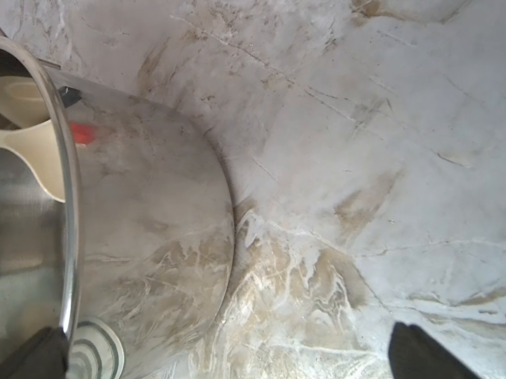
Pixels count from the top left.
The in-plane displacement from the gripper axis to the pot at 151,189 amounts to 5.1 cm to the left and 2.8 cm down.
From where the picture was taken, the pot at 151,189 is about 21.2 cm away.
